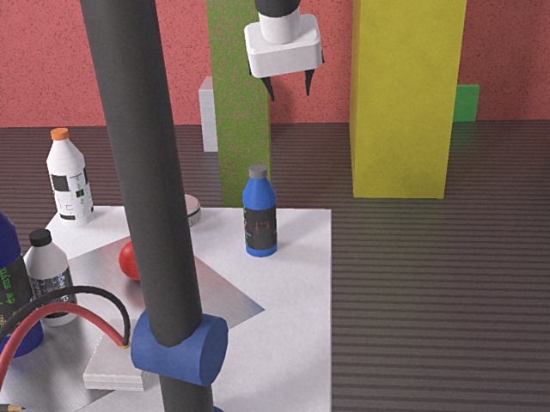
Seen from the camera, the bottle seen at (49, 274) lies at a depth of 91 cm.
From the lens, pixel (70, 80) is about 344 cm away.
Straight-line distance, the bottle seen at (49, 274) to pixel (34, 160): 247 cm.
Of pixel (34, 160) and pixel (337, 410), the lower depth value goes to pixel (337, 410).
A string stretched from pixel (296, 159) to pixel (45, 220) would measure 120 cm.
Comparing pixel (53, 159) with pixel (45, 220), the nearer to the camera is pixel (53, 159).
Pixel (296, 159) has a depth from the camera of 312 cm.
